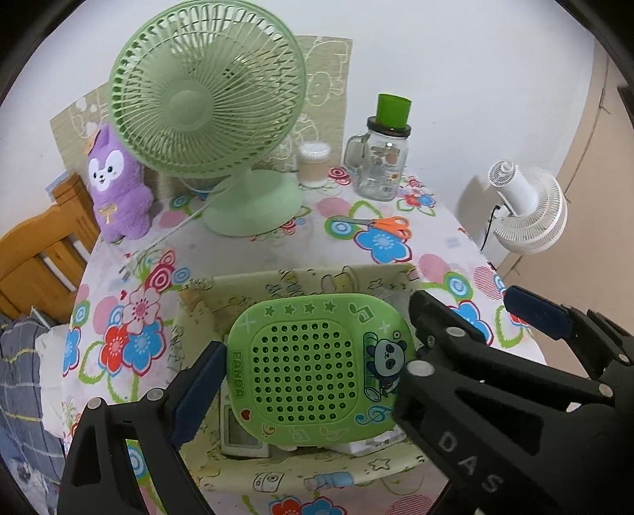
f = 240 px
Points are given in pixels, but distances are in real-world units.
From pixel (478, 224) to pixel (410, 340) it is 38.4 inches.
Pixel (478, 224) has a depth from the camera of 32.6 inches.
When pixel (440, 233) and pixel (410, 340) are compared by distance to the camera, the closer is pixel (410, 340).
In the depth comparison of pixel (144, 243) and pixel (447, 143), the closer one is pixel (144, 243).
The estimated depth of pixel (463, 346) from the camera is 2.7 inches.
